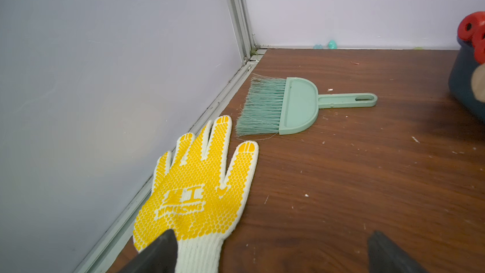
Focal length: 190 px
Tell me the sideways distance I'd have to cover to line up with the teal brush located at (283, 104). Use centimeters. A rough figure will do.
right: 2 cm
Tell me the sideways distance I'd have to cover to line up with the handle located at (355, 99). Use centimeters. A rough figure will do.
right: 13 cm
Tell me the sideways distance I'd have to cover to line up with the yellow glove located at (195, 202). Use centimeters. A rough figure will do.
left: 8 cm
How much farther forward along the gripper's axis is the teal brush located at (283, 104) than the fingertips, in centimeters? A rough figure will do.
roughly 21 cm
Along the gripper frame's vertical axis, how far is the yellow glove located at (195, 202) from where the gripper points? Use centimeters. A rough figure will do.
down: 7 cm
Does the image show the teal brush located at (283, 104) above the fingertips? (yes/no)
yes
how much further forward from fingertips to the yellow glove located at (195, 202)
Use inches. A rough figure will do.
roughly 3 in
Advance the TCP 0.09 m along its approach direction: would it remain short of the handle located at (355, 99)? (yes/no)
yes
